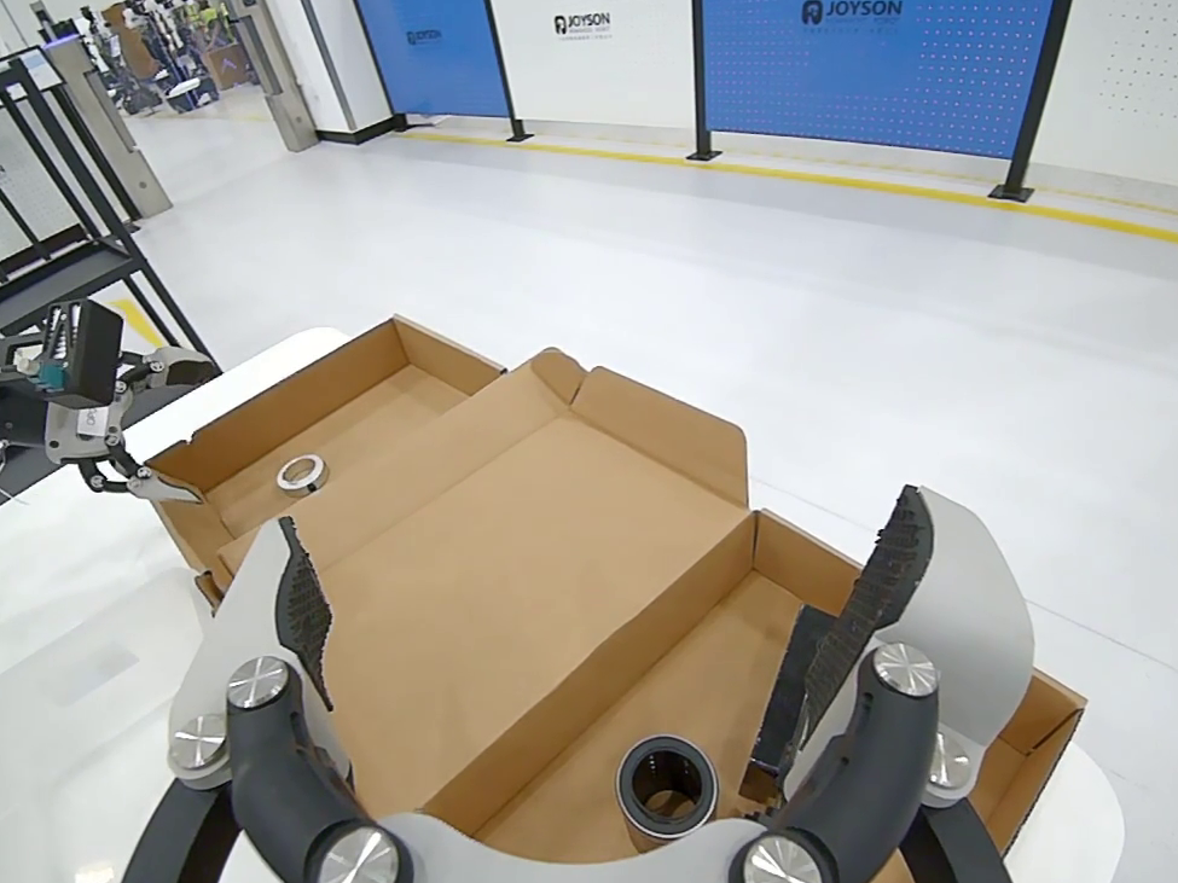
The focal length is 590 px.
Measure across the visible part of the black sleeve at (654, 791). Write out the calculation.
Actual size ≈ 4.9 cm
Edge pixels: (621, 808), (711, 764)
Size in the image = √((711 − 621)² + (808 − 764)²) = 100 px
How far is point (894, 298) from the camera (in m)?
1.778
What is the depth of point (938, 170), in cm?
221.3
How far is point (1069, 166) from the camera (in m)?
1.822
